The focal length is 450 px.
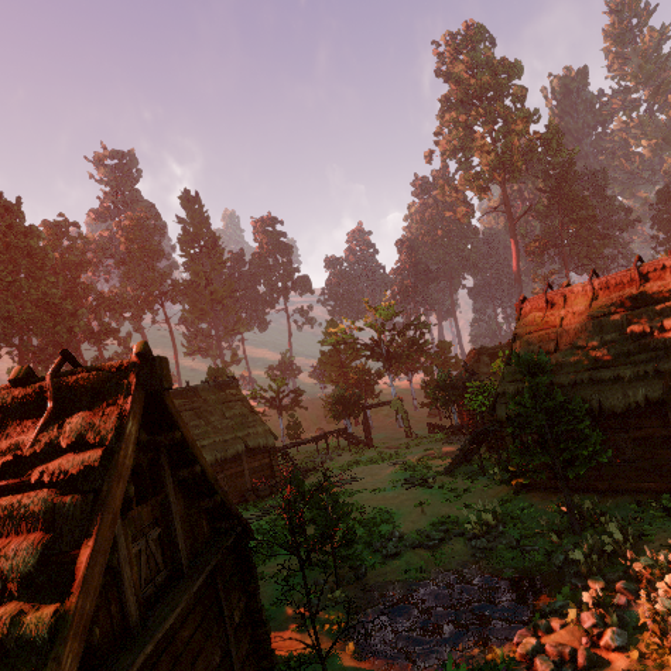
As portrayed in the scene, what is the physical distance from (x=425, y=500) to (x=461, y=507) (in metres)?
2.01

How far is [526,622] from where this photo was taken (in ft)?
38.0

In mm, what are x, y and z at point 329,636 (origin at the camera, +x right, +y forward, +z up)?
(-163, 12080, -8471)

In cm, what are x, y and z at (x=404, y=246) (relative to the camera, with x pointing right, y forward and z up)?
(1155, 7689, 1456)

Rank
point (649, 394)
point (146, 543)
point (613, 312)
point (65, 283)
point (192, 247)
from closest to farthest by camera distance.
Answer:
1. point (146, 543)
2. point (649, 394)
3. point (613, 312)
4. point (65, 283)
5. point (192, 247)

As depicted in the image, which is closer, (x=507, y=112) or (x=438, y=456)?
(x=438, y=456)

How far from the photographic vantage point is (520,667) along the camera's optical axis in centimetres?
898

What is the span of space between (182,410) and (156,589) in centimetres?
2188

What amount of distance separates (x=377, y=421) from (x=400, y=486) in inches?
1358

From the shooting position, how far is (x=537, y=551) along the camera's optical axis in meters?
14.5

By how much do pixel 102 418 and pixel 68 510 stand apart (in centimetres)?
155

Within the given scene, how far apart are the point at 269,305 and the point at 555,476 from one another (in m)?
61.3

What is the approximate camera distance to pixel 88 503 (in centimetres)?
566

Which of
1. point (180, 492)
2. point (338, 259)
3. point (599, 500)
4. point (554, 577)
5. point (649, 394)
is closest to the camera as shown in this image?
point (180, 492)

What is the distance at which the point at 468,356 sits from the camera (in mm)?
38575

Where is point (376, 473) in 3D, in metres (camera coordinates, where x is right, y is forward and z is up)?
(2.46, 26.69, -8.42)

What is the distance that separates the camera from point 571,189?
64.6 m

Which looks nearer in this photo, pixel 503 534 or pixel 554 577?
pixel 554 577

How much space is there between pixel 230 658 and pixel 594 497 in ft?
43.8

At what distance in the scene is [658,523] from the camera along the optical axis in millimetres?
13373

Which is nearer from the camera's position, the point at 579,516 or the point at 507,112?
the point at 579,516

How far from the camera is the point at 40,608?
467 cm

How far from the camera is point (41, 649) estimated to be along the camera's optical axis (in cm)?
436
